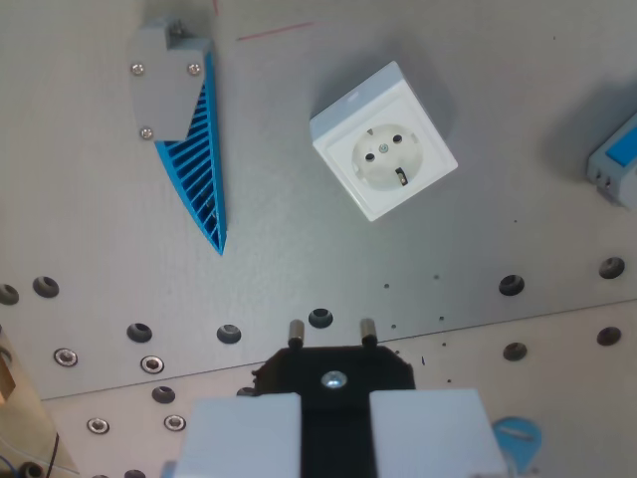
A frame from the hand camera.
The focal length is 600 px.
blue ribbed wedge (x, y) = [194, 149]
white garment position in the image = Not in frame.
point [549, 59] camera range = 36.4 centimeters.
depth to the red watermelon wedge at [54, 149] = Not found.
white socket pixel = [383, 141]
